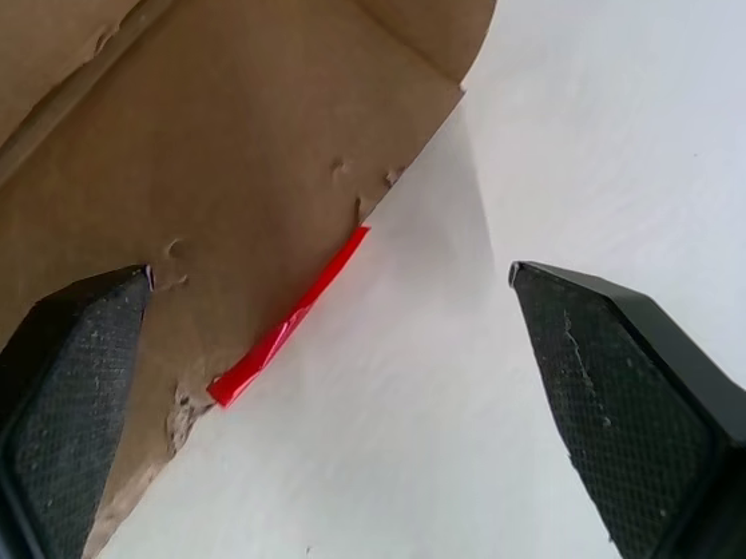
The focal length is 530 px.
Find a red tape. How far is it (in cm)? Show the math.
Position in the image: (225, 388)
Edges: (215, 400), (355, 251)
Span in pixels = √((355 - 215)² + (400 - 251)²) = 204 px
Physical span ≈ 4.3 cm
Distance from the camera = focal length · physical span / span in pixels = 530 · 4.3 / 204 = 11.2 cm
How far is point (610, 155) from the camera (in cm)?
12.8
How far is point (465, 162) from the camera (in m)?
0.123
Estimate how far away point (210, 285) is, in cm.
10.9
